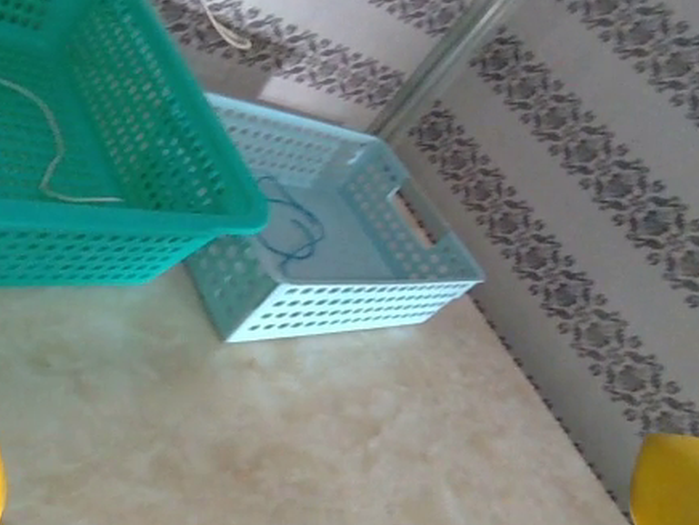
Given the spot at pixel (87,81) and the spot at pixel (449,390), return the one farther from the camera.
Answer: The spot at pixel (449,390).
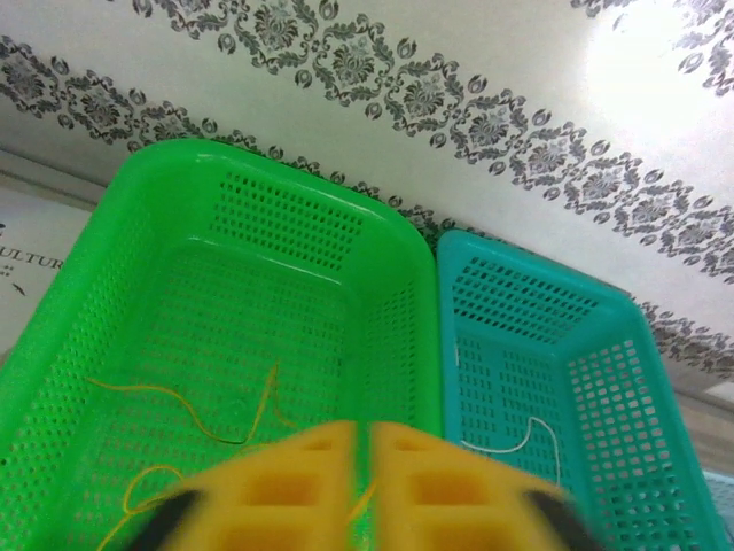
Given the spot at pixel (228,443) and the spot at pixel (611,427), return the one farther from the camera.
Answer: The spot at pixel (611,427).
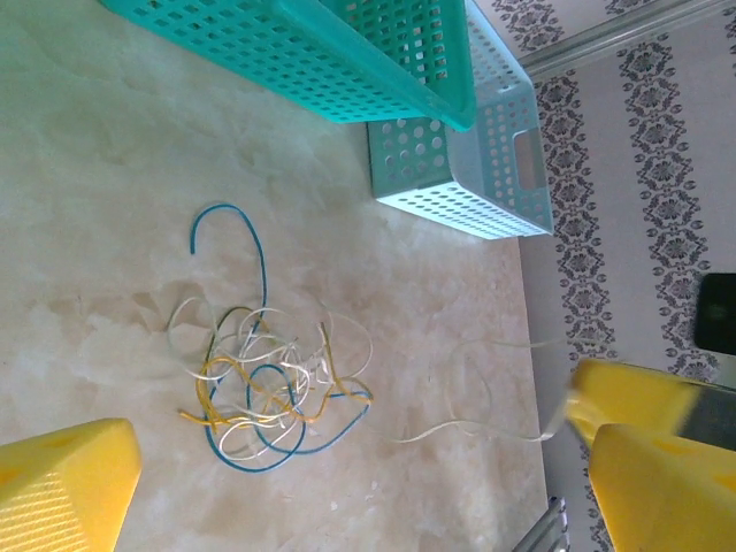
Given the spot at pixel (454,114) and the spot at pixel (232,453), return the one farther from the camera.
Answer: The spot at pixel (454,114).
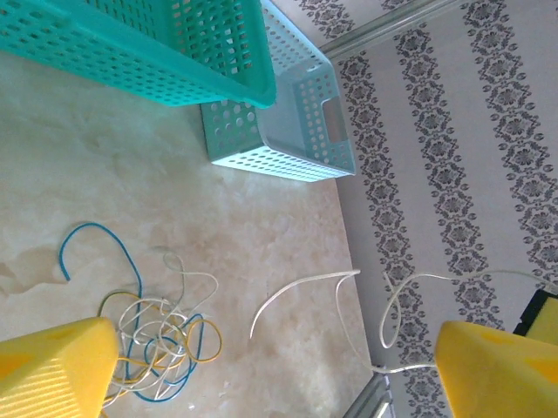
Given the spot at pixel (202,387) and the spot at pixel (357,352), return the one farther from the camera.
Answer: The spot at pixel (357,352).
